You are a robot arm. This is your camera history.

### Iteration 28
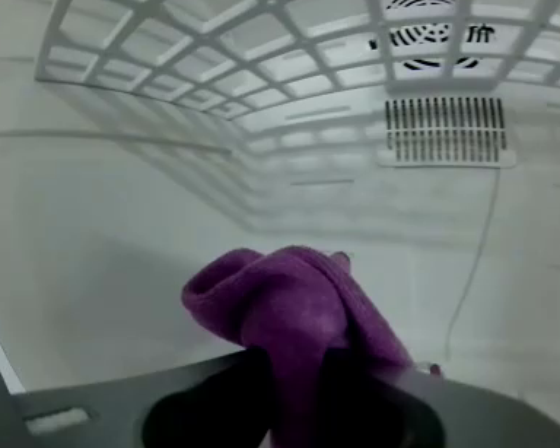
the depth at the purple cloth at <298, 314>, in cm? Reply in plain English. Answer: Approximately 8.4 centimetres.
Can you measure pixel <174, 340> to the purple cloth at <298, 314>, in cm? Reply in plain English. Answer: About 11.7 centimetres apart.

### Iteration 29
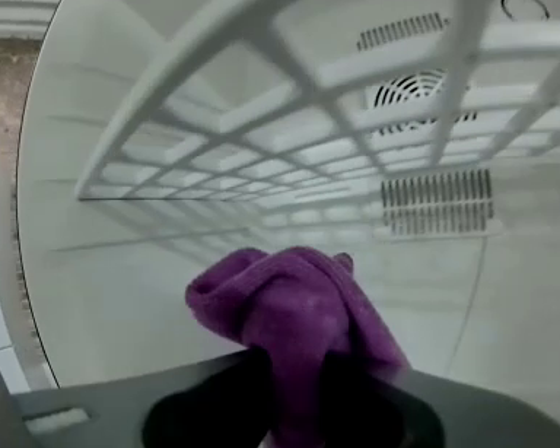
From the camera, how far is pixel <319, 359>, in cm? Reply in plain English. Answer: I'd say 8.2 centimetres.

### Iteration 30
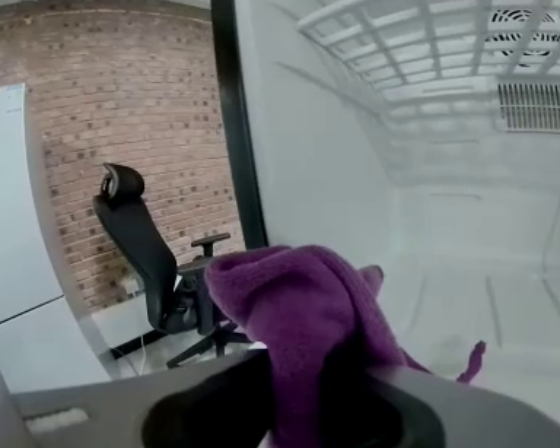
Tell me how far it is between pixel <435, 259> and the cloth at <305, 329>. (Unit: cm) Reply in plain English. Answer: Just about 23.0 centimetres.
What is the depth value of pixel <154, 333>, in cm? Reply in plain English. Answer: The camera is 126.9 centimetres from pixel <154, 333>.
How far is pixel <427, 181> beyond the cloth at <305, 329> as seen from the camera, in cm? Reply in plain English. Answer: Pixel <427, 181> sits 13.6 centimetres further back.

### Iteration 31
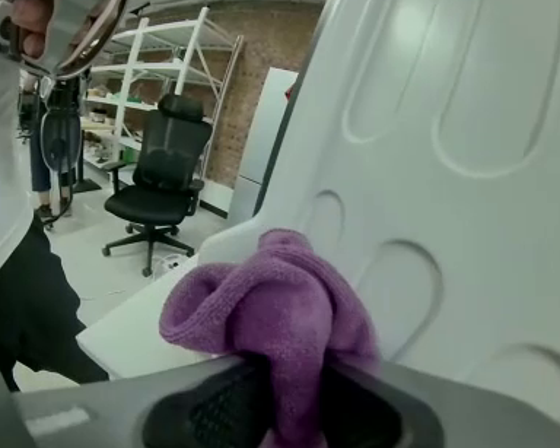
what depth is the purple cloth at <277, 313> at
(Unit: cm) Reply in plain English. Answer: The depth is 8.9 centimetres.

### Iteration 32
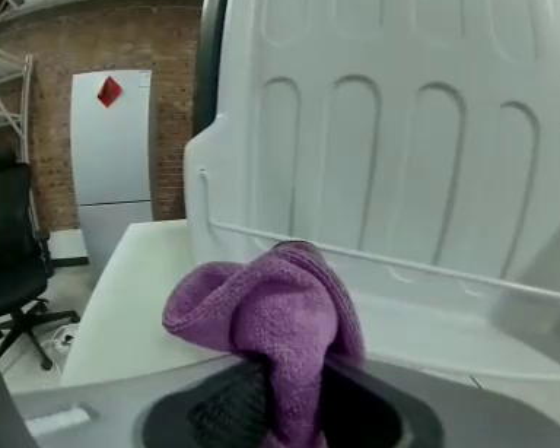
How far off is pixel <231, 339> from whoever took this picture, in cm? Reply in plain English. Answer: About 9.4 centimetres.

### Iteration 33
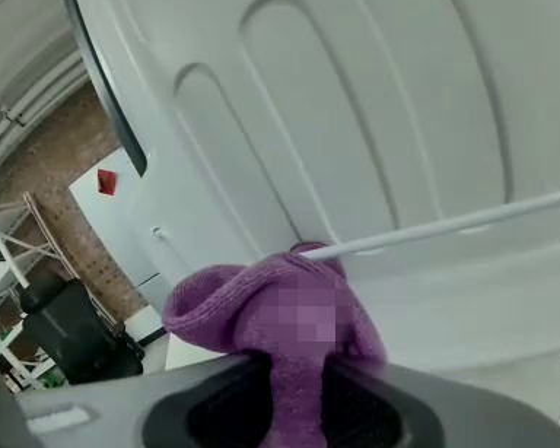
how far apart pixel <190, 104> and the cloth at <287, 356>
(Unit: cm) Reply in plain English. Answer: Around 14.8 centimetres.
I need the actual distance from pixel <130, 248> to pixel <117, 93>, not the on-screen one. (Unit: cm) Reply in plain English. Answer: I get 145.8 centimetres.
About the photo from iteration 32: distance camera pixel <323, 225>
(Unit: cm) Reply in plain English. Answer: Approximately 17.5 centimetres.
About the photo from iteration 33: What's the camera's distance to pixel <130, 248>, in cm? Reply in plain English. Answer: 127.6 centimetres.
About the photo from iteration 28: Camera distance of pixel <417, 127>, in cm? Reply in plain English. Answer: Around 13.7 centimetres.
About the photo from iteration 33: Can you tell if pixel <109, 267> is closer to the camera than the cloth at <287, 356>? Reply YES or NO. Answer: NO
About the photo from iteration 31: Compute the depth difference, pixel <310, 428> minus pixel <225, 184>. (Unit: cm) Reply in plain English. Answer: -230.3 centimetres, approximately.
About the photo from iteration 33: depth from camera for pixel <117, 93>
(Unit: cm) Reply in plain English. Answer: Maybe 12.0 centimetres.
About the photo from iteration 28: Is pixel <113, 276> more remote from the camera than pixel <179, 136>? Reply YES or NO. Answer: NO
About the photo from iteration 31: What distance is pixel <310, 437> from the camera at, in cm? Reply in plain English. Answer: Its depth is about 8.3 centimetres.
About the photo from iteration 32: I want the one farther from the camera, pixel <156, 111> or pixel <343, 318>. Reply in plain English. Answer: I think pixel <156, 111>.
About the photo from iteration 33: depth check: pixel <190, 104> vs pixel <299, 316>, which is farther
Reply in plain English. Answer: The farther one is pixel <190, 104>.
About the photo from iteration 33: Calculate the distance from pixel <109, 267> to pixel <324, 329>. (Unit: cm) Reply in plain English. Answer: Close to 234.9 centimetres.
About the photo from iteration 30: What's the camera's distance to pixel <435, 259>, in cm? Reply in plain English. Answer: Its depth is about 22.9 centimetres.
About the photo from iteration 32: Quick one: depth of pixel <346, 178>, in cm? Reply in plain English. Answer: 16.0 centimetres, roughly.
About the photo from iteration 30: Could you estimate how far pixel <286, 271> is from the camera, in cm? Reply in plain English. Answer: The camera is 9.4 centimetres from pixel <286, 271>.
